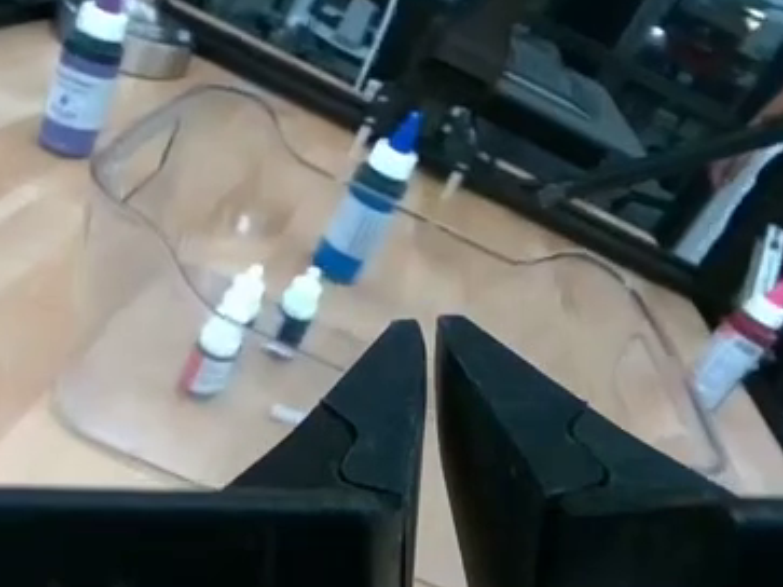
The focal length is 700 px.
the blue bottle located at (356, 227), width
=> 3.3 centimetres
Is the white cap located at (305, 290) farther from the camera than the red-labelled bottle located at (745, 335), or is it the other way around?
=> the red-labelled bottle
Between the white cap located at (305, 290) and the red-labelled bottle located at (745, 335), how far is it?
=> 36.4 centimetres
